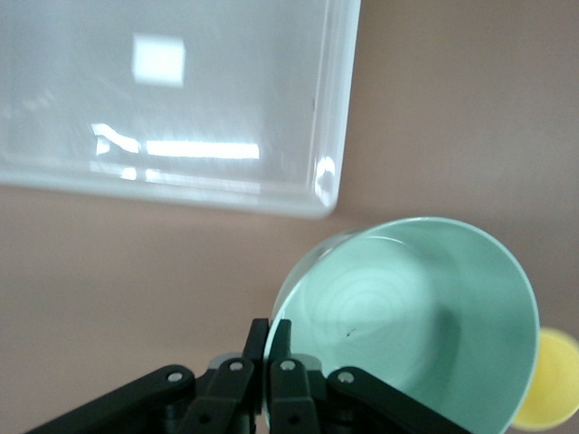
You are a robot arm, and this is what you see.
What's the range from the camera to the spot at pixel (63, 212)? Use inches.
13 in.
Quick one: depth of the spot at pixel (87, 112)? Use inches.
13 in.
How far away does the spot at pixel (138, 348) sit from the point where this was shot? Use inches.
13 in.
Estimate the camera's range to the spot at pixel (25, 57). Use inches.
12 in.
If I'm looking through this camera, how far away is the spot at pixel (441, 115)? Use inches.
13 in.
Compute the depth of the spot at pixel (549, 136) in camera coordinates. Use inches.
13 in.
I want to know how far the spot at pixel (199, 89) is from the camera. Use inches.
12 in.
